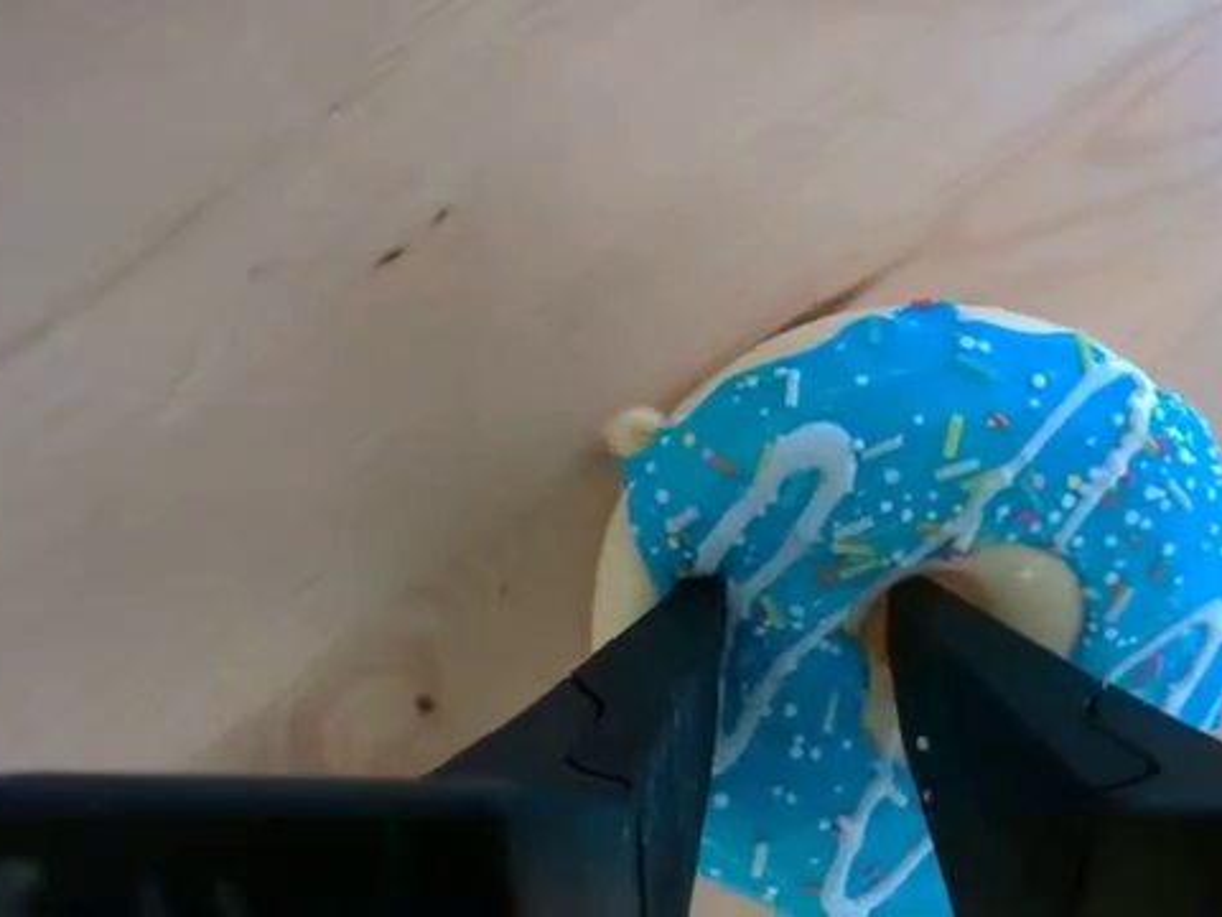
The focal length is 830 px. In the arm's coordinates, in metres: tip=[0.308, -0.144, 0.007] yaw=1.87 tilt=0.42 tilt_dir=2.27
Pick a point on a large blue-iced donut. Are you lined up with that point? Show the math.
Large blue-iced donut: at (950, 587)
Going straight down, the gripper lands at: (778, 609)
Error right in the picture ≈ 0.014 m
Error up in the picture ≈ 0.007 m
Picture right, in the arm's axes = (cos(yaw), sin(yaw)) = (cos(1.87), sin(1.87)) = (-0.295, 0.956)
Picture up, in the arm's axes = (-sin(yaw), cos(yaw)) = (-0.956, -0.295)
Move = error right · picture right + error up · picture up = 0.014 · (-0.295, 0.956) + 0.007 · (-0.956, -0.295) = (-0.011, 0.011) m
New position = tip + move = (0.308, -0.144) + (-0.011, 0.011) = (0.297, -0.133) m
Length of the move = √((-0.011)² + 0.011²) = 0.016 m
Lined up (within 0.02 m)? 0.016 < 0.02, so yes
